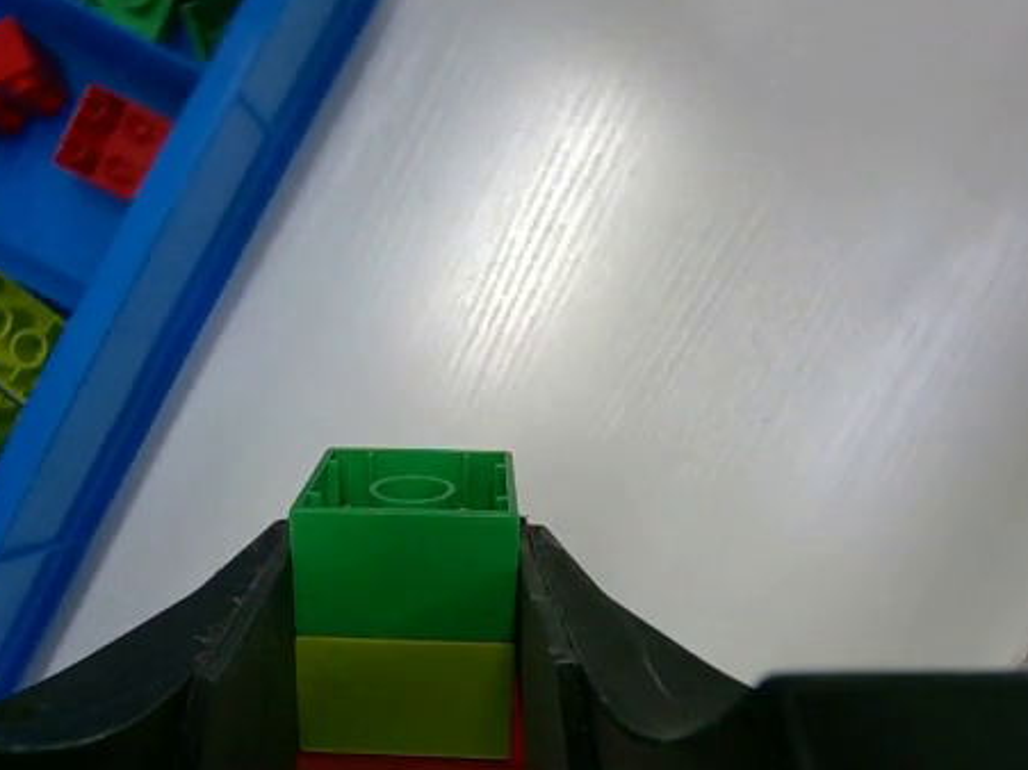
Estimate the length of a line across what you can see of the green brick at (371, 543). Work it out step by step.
Physical size: about 3.1 cm
Edge pixels: (290, 542), (517, 547)
Apparent size = sqrt((517 - 290)^2 + (547 - 542)^2) = 227 px
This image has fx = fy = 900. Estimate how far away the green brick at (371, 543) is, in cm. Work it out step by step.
Depth = focal length * physical size / apparent size = 900 * 3.1 / 227 = 12.3 cm
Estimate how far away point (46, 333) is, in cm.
31.4
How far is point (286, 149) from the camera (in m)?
0.319
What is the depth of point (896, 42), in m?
0.316
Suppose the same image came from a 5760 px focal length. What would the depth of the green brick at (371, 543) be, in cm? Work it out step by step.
Depth = focal length * physical size / apparent size = 5760 * 3.1 / 227 = 78.7 cm
